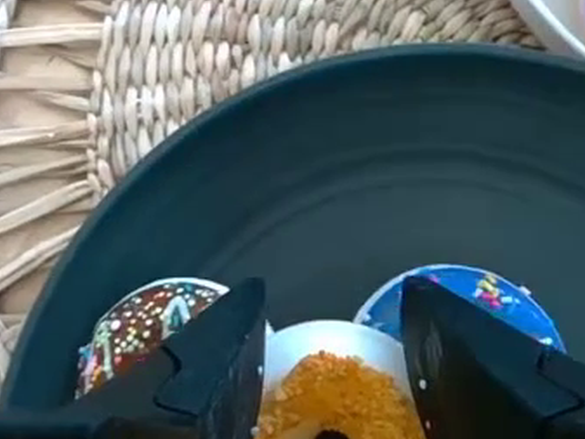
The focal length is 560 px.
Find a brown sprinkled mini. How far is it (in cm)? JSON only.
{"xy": [139, 334], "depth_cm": 12.6}
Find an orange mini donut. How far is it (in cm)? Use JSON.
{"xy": [323, 406], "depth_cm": 9.9}
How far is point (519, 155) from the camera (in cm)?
13.9
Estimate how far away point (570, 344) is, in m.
0.134
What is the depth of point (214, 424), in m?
0.061
